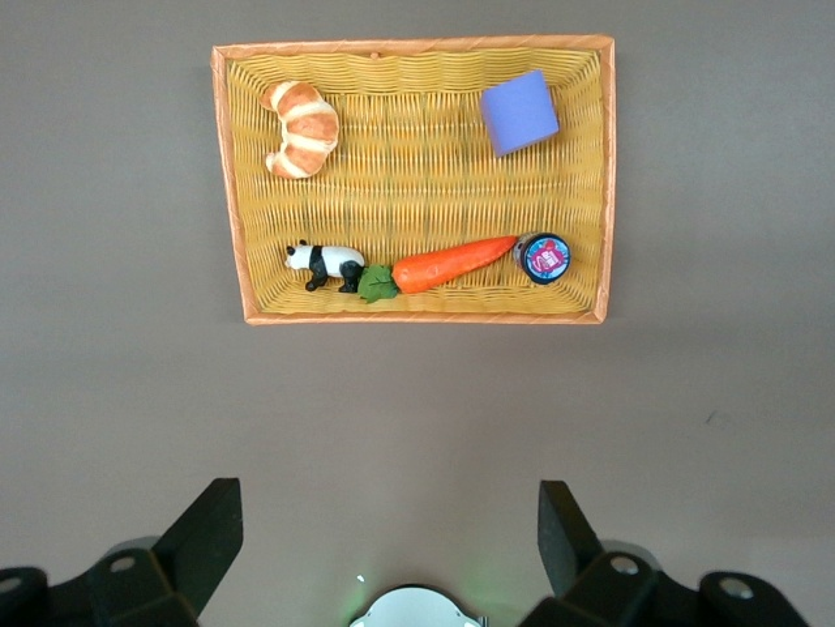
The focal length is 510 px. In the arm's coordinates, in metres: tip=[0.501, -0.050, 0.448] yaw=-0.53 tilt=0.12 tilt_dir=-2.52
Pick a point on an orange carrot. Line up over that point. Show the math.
Orange carrot: at (419, 273)
Spot straight below the gripper: (430, 301)
Gap right in the picture ≈ -0.012 m
Gap up in the picture ≈ 0.032 m
Picture right, in the arm's axes = (cos(yaw), sin(yaw)) = (cos(-0.53), sin(-0.53)) = (0.863, -0.506)
Picture up, in the arm's axes = (-sin(yaw), cos(yaw)) = (0.506, 0.863)
Move = gap right × picture right + gap up × picture up = -0.012 × (0.863, -0.506) + 0.032 × (0.506, 0.863) = (0.006, 0.034) m
Goal = tip + move = (0.501, -0.050) + (0.006, 0.034) = (0.507, -0.016) m
Length of the move = √(0.006² + 0.034²) = 0.035 m
Already lined up (within 0.02 m)? 0.035 ≥ 0.02, so no
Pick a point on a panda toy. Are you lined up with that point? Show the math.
Panda toy: at (341, 261)
Spot straight below the gripper: (430, 301)
Gap right in the picture ≈ -0.098 m
Gap up in the picture ≈ 0.045 m
Picture right, in the arm's axes = (cos(yaw), sin(yaw)) = (cos(-0.53), sin(-0.53)) = (0.863, -0.506)
Picture up, in the arm's axes = (-sin(yaw), cos(yaw)) = (0.506, 0.863)
Move = gap right × picture right + gap up × picture up = -0.098 × (0.863, -0.506) + 0.045 × (0.506, 0.863) = (-0.062, 0.088) m
Goal = tip + move = (0.501, -0.050) + (-0.062, 0.088) = (0.439, 0.038) m
Length of the move = √((-0.062)² + 0.088²) = 0.108 m
Lined up (within 0.02 m)? 0.108 ≥ 0.02, so no
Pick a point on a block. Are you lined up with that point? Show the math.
Block: at (517, 107)
Spot straight below the gripper: (430, 301)
Gap right in the picture ≈ 0.089 m
Gap up in the picture ≈ 0.196 m
Picture right, in the arm's axes = (cos(yaw), sin(yaw)) = (cos(-0.53), sin(-0.53)) = (0.863, -0.506)
Picture up, in the arm's axes = (-sin(yaw), cos(yaw)) = (0.506, 0.863)
Move = gap right × picture right + gap up × picture up = 0.089 × (0.863, -0.506) + 0.196 × (0.506, 0.863) = (0.176, 0.124) m
Goal = tip + move = (0.501, -0.050) + (0.176, 0.124) = (0.677, 0.074) m
Length of the move = √(0.176² + 0.124²) = 0.215 m
Lined up (within 0.02 m)? 0.215 ≥ 0.02, so no
